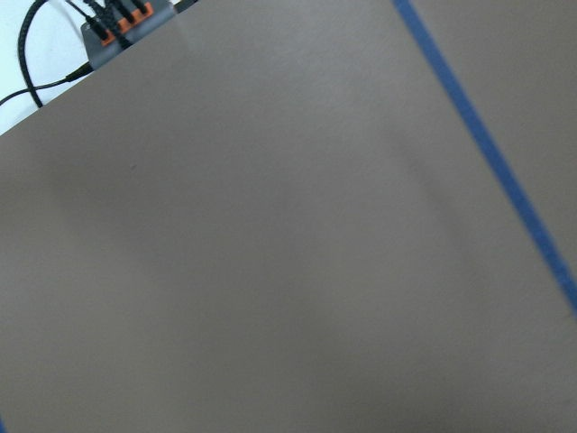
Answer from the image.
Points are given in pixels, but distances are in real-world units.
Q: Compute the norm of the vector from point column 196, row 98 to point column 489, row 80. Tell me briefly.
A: Approximately 7.8 inches.
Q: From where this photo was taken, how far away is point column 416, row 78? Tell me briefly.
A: About 10.7 inches.
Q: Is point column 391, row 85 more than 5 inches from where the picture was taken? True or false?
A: true
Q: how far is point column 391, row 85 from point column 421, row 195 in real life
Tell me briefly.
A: Estimated: 3.0 inches.
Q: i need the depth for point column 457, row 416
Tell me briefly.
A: 10.2 inches or so.
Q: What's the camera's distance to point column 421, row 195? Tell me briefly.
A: 10.6 inches or so.
